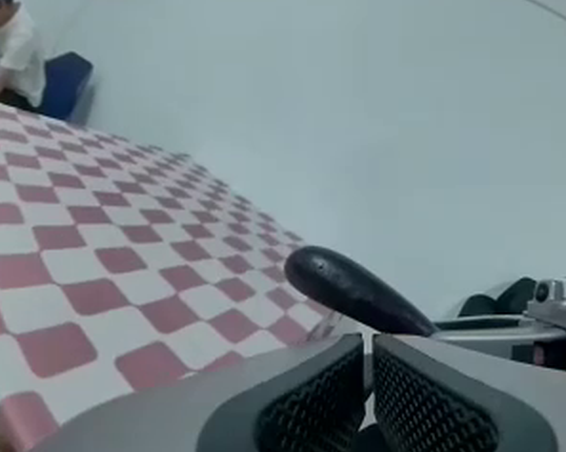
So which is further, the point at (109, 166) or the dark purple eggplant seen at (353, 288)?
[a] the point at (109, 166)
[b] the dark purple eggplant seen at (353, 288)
[a]
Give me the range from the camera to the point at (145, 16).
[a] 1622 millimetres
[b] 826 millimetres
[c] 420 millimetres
[a]
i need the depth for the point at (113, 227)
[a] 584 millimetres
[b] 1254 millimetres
[a]
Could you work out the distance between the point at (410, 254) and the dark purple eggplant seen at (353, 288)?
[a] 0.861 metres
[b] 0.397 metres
[a]
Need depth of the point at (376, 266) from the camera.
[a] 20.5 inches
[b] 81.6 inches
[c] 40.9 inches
[c]
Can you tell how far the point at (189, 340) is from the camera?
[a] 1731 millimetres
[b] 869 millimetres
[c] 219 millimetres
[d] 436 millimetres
[d]
